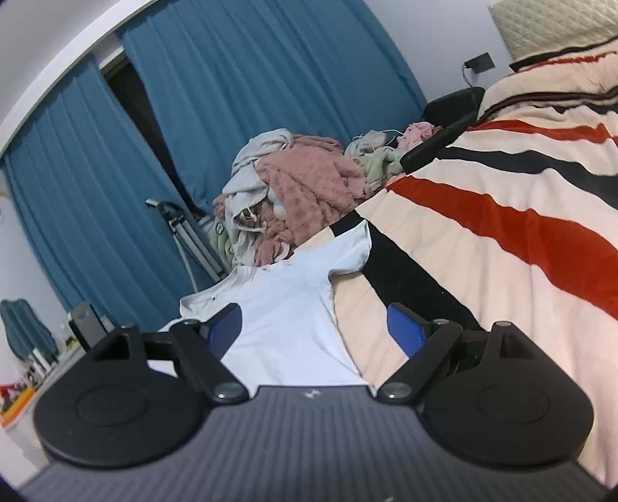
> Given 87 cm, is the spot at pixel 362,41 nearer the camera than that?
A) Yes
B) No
B) No
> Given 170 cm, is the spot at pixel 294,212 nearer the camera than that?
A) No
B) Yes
B) Yes
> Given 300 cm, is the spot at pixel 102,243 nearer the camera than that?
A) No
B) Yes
B) Yes
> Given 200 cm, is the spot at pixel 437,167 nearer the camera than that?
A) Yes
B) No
A) Yes
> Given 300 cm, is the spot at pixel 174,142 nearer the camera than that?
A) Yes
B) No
A) Yes
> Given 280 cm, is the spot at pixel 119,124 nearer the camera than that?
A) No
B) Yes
B) Yes
